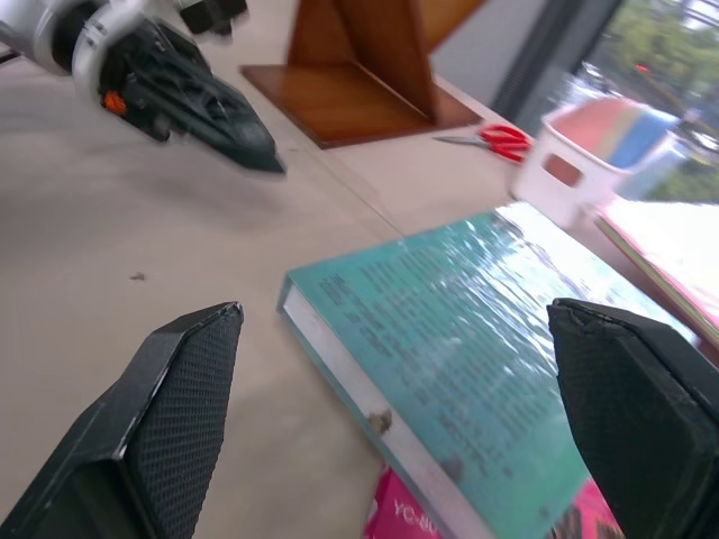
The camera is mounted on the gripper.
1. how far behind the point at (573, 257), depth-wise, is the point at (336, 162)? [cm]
Roughly 10.8 cm
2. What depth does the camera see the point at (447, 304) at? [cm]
Roughly 25.2 cm
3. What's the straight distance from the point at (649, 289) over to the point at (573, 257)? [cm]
Roughly 12.2 cm
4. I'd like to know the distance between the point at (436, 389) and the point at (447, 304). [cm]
Roughly 6.1 cm
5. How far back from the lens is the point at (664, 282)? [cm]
Roughly 32.5 cm
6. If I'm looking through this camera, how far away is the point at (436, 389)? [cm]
Roughly 20.4 cm
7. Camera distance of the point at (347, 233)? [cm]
Roughly 35.9 cm
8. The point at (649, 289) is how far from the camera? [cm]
Roughly 38.5 cm
